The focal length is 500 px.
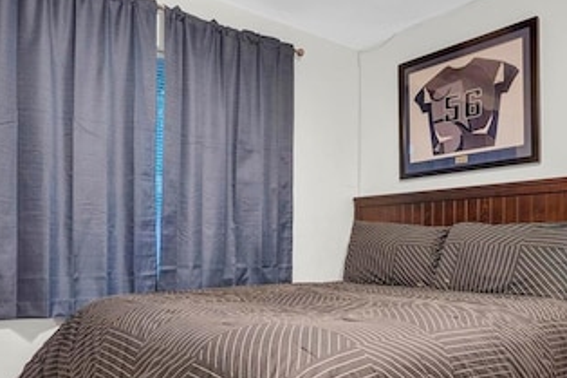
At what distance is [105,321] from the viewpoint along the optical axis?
5.54 feet

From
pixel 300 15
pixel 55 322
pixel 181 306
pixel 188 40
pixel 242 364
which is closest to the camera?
pixel 242 364

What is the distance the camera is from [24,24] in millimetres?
2228

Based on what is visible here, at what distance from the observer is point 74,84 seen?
2.33m

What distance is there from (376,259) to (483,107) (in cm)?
105

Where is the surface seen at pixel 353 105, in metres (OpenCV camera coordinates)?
(0.49, -0.57, 3.72)

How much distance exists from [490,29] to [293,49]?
114 cm

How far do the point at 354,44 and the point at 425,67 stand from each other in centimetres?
63

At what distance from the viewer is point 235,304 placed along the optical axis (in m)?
1.85

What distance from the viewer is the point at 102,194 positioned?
2.33m

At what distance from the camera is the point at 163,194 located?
257cm

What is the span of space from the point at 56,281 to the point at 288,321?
1278mm

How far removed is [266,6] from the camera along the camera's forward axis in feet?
10.3

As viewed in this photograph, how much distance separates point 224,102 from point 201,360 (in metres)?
1.93

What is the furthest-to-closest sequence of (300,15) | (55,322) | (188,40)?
(300,15), (188,40), (55,322)

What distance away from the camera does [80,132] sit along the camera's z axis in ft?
7.59

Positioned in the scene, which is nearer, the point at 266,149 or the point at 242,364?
the point at 242,364

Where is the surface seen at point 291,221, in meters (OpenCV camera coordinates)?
(0.05, 0.22, 3.14)

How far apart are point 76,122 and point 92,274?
70 cm

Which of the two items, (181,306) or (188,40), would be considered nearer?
(181,306)

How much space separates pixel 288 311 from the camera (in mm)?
1706

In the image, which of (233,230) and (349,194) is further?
(349,194)

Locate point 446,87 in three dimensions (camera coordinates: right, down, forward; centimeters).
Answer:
(98, -59, 318)
